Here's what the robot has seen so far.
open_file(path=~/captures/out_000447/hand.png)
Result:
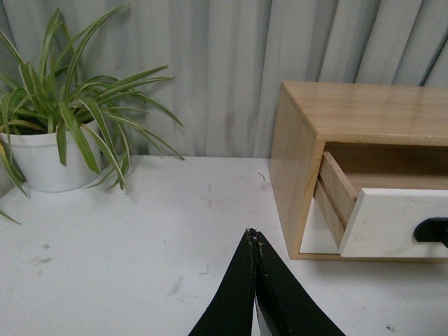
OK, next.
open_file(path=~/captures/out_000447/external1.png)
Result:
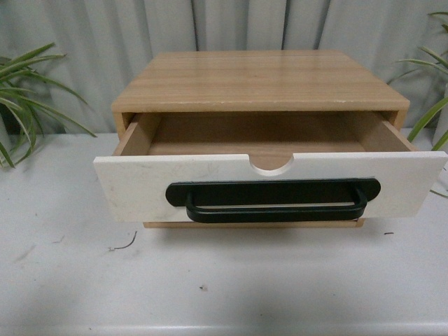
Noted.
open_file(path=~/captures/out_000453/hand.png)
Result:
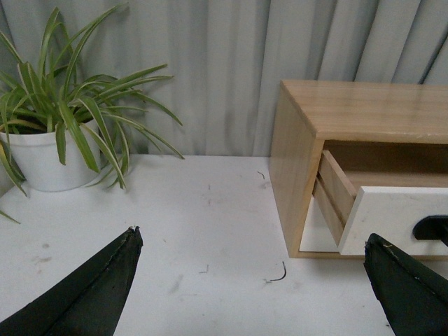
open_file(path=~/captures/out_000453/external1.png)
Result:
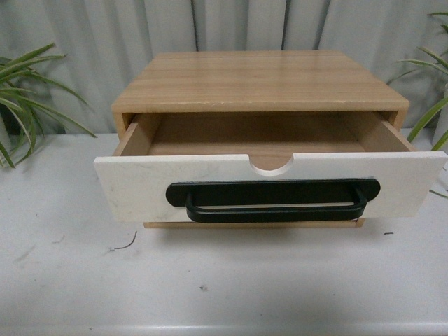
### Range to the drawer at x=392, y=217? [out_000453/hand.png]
Maybe 10.0 in.

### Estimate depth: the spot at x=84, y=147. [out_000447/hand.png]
Maybe 18.3 in.

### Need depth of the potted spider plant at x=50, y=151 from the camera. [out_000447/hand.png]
19.6 in or so.

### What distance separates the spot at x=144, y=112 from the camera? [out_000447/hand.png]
Looks like 25.5 in.

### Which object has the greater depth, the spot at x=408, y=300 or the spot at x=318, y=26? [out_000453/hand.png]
Probably the spot at x=318, y=26.

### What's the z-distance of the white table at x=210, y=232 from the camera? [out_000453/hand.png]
19.0 in, roughly.

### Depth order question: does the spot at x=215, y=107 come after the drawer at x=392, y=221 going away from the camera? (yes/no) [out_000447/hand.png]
Yes

